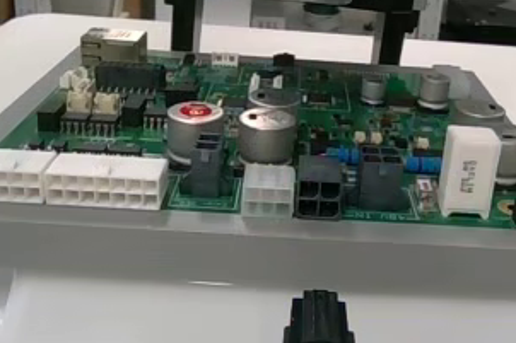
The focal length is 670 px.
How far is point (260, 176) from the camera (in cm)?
19.2
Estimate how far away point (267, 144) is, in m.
0.209
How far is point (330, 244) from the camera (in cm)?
18.1
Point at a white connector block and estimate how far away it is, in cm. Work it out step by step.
Pixel: (69, 176)
Endpoints: (45, 178), (166, 184)
Apparent span = sqrt((166 - 45)^2 + (184 - 178)^2) = 121 px
Actual span: about 3.3 cm
Distance = focal length * actual span / apparent span = 670 * 3.3 / 121 = 18.3 cm
